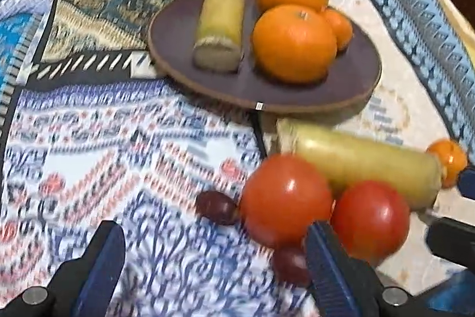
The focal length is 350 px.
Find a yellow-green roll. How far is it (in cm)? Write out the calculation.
Location: (220, 24)
Edge pixels: (196, 24), (244, 29)
Size in pixels = √((244 − 196)² + (29 − 24)²) = 48 px
Actual size ≈ 3.6 cm
Distance from the camera = focal length × actual size / size in pixels = 350 × 3.6 / 48 = 26.2 cm
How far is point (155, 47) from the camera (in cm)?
25.3
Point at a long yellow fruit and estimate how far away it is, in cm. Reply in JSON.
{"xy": [370, 162], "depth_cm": 18.9}
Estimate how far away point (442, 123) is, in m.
0.252
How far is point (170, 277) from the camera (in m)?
0.160
